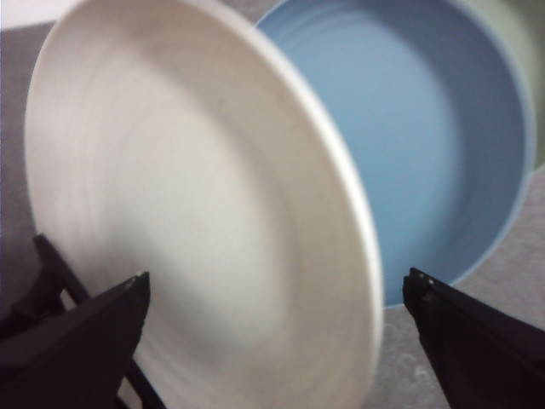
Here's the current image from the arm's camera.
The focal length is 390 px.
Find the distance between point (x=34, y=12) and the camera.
391mm
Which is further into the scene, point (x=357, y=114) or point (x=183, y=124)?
point (x=357, y=114)
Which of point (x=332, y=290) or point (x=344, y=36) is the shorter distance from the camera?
point (x=332, y=290)
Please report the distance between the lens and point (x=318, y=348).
139mm
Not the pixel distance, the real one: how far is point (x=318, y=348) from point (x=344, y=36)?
186mm
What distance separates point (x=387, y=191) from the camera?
240mm
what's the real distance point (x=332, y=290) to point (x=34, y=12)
434mm
